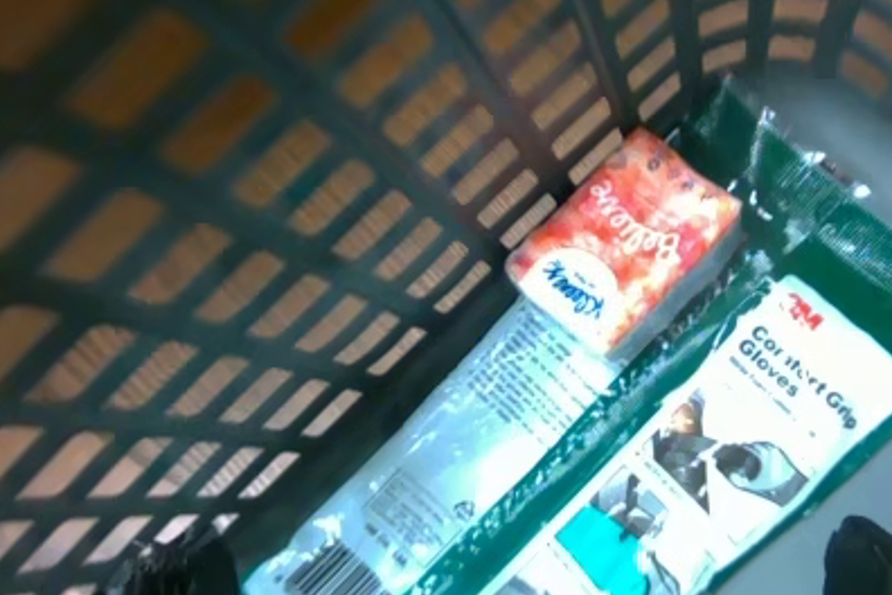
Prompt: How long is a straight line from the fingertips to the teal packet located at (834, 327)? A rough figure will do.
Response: 20cm

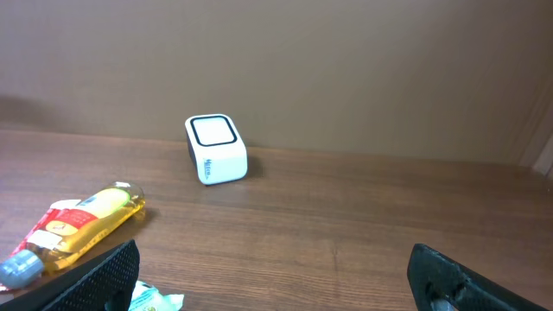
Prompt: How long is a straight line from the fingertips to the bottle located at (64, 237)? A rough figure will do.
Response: 31cm

